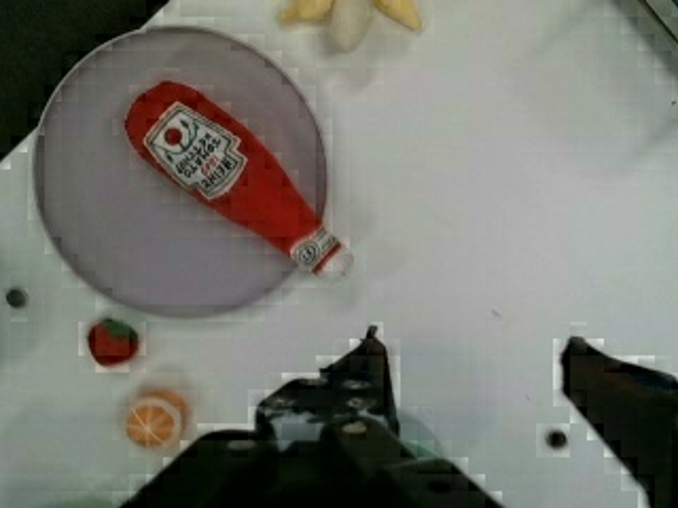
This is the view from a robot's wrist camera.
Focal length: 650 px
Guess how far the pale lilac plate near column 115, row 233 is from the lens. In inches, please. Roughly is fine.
22 in
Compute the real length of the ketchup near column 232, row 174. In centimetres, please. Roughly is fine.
22 cm
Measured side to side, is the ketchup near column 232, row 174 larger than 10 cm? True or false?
false
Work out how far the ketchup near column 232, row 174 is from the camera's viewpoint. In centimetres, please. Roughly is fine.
52 cm
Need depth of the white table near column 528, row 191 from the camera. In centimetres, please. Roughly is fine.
58 cm
